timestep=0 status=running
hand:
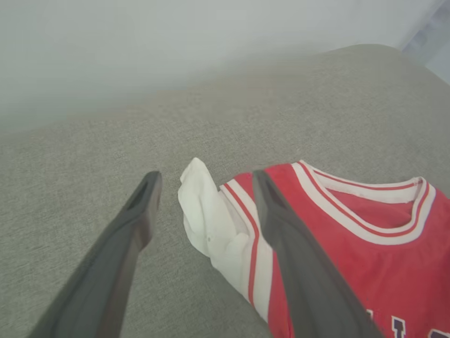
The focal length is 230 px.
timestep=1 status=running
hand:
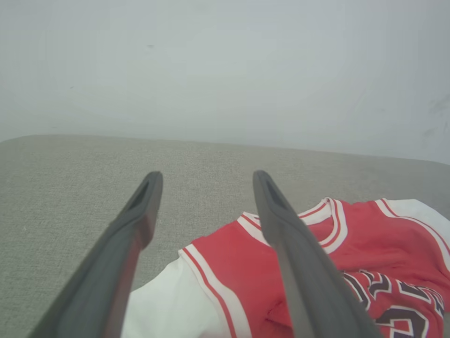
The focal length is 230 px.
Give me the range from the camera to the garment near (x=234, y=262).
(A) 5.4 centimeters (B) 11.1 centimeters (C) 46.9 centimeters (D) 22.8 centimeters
D
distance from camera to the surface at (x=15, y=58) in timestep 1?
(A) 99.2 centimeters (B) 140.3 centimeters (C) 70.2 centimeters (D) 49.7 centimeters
D
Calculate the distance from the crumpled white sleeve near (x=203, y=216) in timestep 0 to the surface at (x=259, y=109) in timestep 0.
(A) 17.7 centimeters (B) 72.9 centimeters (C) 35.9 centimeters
A
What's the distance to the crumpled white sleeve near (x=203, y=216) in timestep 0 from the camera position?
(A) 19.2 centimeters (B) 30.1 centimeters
A
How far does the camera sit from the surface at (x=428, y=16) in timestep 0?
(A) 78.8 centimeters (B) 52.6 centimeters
A
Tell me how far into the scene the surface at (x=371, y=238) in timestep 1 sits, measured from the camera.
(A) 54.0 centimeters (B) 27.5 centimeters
B
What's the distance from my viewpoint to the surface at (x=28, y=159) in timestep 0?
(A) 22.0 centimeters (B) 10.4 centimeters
A
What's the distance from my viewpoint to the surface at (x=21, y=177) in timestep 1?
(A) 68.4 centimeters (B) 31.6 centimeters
B
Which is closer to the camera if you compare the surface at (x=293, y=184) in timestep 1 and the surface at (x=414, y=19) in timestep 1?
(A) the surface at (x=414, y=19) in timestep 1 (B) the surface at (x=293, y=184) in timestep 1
B
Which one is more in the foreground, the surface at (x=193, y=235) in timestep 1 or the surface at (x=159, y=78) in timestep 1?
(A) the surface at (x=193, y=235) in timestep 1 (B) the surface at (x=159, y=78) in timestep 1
A
